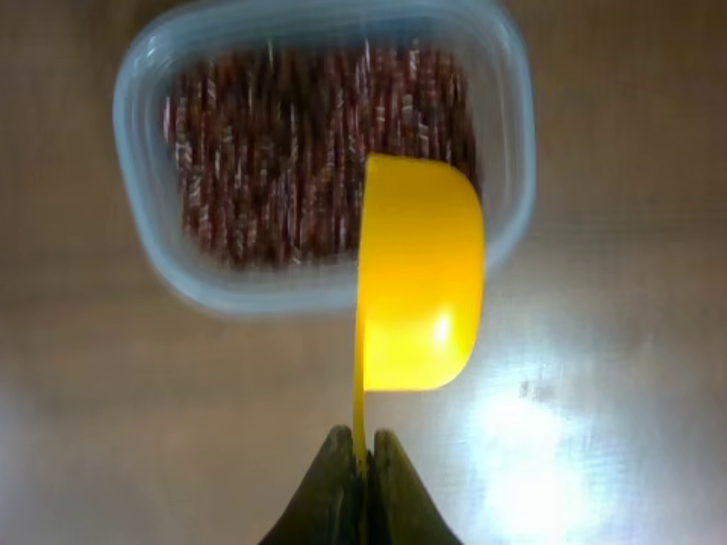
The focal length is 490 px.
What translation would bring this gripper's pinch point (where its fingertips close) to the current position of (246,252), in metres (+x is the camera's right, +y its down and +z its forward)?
(-0.053, -0.044, 0.126)

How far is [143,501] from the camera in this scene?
311 mm

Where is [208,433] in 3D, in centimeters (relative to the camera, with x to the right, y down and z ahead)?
(-9.5, 9.9, 30.1)

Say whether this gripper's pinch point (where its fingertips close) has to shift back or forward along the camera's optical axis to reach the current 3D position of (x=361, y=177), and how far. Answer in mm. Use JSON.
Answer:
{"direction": "forward", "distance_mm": 128}

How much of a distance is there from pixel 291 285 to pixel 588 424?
0.731 ft

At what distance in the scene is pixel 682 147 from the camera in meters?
0.271

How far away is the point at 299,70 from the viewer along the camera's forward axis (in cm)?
20.8

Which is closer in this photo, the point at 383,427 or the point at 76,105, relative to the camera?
the point at 76,105

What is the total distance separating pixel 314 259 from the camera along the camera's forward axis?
8.77 inches

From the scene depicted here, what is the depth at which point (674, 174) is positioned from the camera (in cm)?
27.5

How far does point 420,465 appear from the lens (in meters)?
0.315

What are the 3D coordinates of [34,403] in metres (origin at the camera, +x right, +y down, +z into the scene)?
(-0.194, 0.077, 0.290)

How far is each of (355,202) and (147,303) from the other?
0.458 ft

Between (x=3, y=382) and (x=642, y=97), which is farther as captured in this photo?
(x=3, y=382)

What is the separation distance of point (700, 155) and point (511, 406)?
0.183 m

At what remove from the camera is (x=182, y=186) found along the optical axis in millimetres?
212

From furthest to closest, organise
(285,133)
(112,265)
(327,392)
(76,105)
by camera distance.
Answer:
(327,392) → (112,265) → (76,105) → (285,133)

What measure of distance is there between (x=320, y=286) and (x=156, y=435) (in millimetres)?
168

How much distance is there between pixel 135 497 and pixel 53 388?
0.281 feet

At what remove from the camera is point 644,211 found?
0.280 meters

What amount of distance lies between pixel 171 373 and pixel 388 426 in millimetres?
134

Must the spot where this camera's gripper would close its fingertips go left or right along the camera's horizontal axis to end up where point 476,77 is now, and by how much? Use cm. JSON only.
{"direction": "right", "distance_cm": 4.8}

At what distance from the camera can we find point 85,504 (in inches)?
12.17

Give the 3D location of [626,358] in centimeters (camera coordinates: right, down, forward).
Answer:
(16.4, 5.3, 30.3)

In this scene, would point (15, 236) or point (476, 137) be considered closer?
point (476, 137)

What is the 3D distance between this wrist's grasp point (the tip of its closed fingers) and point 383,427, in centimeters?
22.0

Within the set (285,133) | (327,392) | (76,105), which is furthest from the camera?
(327,392)
